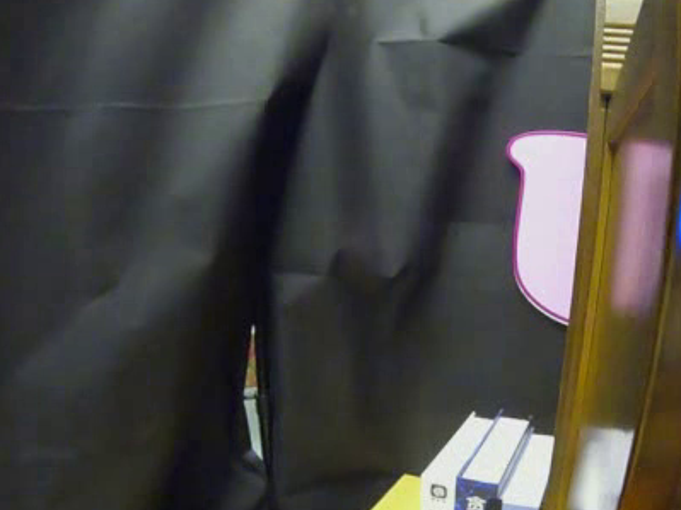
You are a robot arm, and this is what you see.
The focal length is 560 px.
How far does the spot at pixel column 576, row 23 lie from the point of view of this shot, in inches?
Approximately 25.0 inches
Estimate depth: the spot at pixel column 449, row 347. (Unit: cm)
Approximately 73.7 centimetres
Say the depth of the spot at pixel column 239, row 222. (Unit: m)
Approximately 0.609 metres
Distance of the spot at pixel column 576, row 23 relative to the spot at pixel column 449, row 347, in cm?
Approximately 54.6 centimetres
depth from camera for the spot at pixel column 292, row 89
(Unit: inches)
Approximately 25.2 inches
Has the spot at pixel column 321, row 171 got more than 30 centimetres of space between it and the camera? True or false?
True
